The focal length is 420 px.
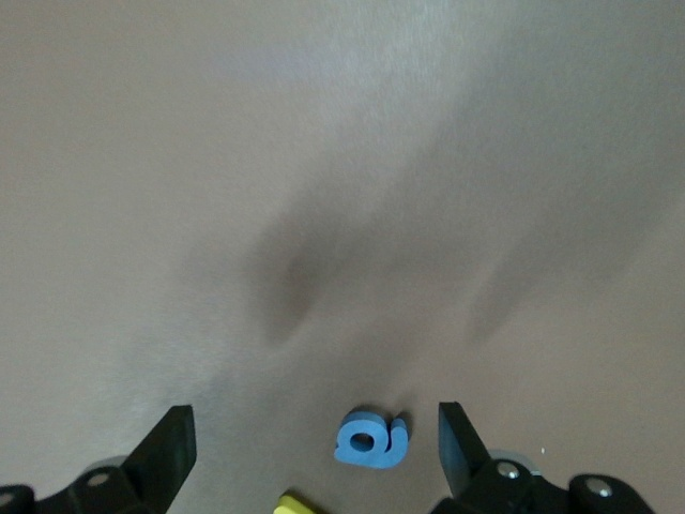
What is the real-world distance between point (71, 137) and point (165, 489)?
0.152m

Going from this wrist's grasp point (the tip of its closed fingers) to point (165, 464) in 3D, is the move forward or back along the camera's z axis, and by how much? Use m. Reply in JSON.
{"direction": "back", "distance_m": 0.040}

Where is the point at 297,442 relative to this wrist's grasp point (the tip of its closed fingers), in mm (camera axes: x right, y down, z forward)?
(-13, 31, 39)

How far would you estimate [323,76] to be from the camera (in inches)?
6.89

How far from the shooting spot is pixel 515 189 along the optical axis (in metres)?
0.181

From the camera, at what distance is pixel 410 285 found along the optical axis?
0.189 m

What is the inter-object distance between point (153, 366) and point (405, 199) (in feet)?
0.467

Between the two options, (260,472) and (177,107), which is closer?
(177,107)

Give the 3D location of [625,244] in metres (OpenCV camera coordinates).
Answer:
(0.126, -0.006, 0.184)

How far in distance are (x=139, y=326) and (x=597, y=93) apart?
0.229 metres

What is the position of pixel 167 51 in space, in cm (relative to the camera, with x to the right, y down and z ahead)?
(-7.5, -8.8, 17.5)

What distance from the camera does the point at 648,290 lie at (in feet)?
0.613

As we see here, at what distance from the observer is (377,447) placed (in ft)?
0.638

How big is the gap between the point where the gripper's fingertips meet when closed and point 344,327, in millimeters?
41

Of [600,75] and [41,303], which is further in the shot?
[41,303]

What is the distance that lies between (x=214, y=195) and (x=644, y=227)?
192mm

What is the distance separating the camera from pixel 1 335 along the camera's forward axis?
19.7cm

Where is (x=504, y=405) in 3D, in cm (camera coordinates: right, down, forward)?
(7.7, 7.0, 19.7)

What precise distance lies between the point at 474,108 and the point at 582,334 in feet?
0.376

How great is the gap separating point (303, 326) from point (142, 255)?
0.080 meters

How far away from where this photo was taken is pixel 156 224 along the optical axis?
0.186 metres

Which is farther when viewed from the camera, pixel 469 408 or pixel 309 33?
pixel 469 408

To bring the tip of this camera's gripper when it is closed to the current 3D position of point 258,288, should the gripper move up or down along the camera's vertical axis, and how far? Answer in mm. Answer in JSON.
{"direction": "up", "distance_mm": 46}

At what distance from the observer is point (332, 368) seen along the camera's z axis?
0.642 feet

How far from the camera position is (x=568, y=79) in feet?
0.568
